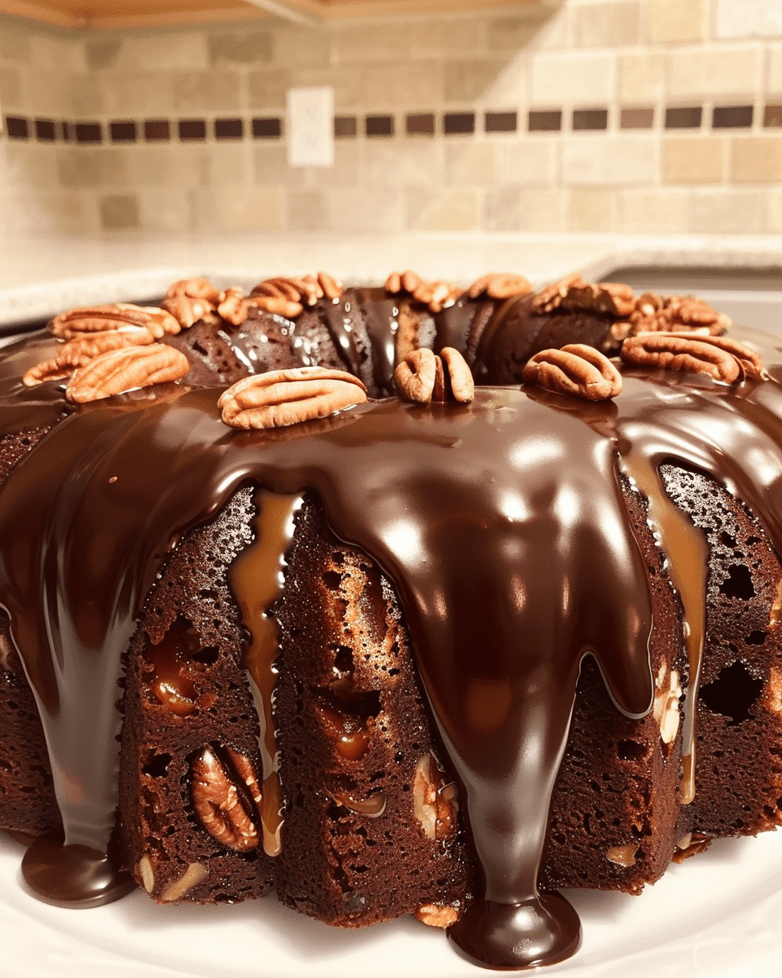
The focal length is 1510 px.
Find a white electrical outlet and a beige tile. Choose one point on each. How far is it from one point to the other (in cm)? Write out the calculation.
White electrical outlet: at (309, 126), depth ≈ 226.1 cm
Beige tile: at (609, 160), depth ≈ 215.8 cm
Difference in the image plane ≈ 43.8 cm
Depth difference = 226.1 - 215.8 = 10.3 cm
Total distance = √(difference in the image plane² + depth difference²) = √(43.8² + 10.3²) = 45.0 cm
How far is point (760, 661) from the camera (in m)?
1.041
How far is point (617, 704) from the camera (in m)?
0.986
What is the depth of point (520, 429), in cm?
100.7
